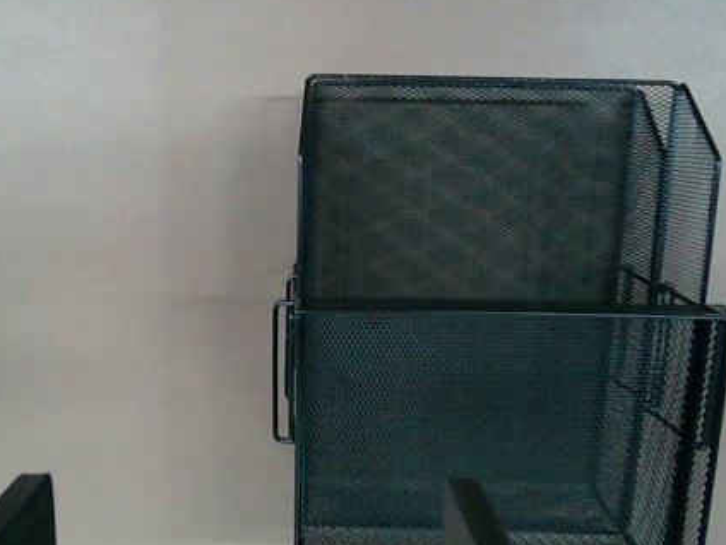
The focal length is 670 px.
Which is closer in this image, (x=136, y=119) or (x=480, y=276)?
(x=136, y=119)

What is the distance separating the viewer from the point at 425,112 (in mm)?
501

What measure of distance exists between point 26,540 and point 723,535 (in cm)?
61.7

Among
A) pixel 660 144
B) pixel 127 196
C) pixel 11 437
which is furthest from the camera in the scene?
pixel 11 437

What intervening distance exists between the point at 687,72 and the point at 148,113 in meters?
0.407

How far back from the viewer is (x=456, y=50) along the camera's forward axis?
0.497 metres

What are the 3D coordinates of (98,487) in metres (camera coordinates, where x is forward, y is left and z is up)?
(0.553, 0.227, -0.185)

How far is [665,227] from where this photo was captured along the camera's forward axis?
45.9cm

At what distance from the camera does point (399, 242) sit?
1.708 ft

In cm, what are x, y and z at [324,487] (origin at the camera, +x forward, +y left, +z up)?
(55.8, 3.3, -17.9)

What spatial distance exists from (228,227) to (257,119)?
87 millimetres

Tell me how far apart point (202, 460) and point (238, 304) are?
0.140 meters

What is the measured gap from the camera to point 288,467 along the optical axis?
1.834 feet

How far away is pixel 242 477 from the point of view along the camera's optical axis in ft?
1.831

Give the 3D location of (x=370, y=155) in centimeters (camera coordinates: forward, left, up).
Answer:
(50.5, -0.5, 8.9)

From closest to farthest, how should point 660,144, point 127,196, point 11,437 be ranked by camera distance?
point 660,144 < point 127,196 < point 11,437

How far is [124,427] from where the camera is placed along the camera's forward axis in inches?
21.35

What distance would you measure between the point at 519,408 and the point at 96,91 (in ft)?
1.370

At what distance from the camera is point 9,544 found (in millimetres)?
121

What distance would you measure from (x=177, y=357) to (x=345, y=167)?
0.674ft

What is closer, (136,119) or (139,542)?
(136,119)

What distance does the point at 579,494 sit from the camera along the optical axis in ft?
1.866

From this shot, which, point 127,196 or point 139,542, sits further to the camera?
point 139,542
